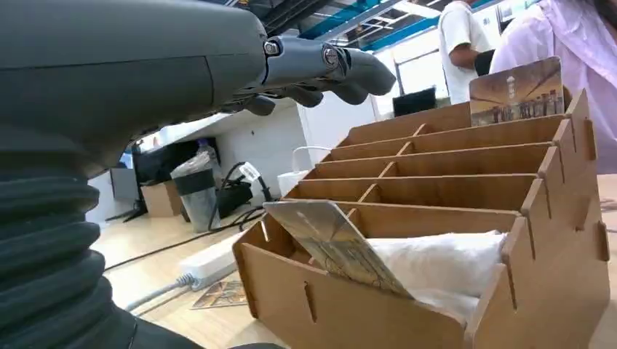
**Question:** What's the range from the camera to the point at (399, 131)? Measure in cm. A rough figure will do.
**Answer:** Approximately 27 centimeters.

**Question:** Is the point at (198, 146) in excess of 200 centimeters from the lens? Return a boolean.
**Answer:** False

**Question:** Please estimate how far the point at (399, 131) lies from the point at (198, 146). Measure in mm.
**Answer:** About 844 millimeters, straight-line.

